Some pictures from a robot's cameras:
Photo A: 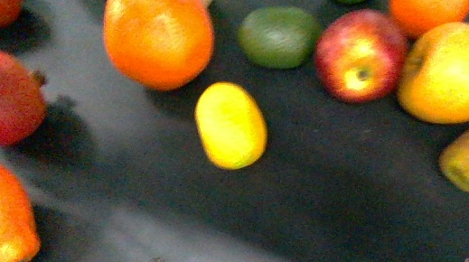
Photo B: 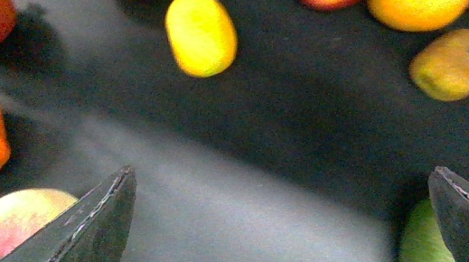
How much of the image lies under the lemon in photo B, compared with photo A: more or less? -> More
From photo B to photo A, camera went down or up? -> Up
